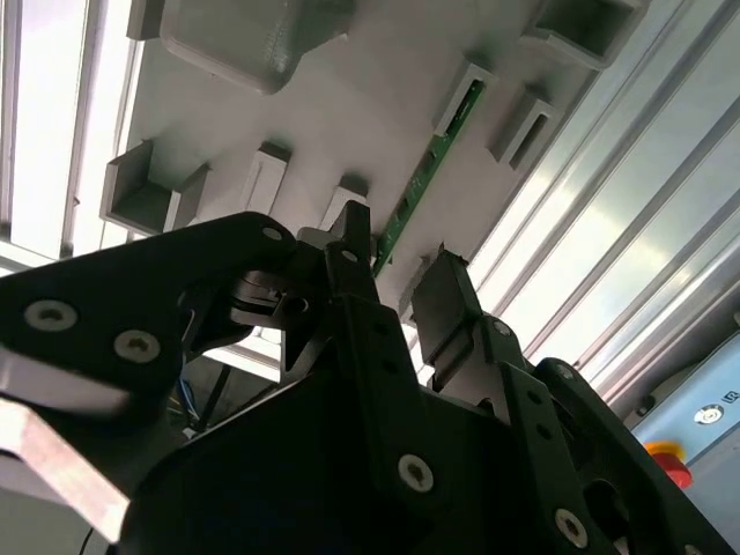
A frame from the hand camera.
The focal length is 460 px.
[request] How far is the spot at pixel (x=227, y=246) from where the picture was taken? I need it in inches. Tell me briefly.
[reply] The z-distance from the camera to the spot at pixel (x=227, y=246) is 3.9 inches.
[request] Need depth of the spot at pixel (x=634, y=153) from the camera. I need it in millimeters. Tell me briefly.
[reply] The z-distance from the camera to the spot at pixel (x=634, y=153) is 250 millimeters.
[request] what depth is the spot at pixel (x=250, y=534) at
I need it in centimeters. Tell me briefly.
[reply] The spot at pixel (x=250, y=534) sits 5.6 centimeters from the camera.
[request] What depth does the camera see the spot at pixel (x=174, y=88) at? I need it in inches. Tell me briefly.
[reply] The z-distance from the camera to the spot at pixel (x=174, y=88) is 9.4 inches.
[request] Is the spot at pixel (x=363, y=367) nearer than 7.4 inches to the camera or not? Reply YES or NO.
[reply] YES
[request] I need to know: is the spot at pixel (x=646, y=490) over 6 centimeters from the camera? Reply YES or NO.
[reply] YES
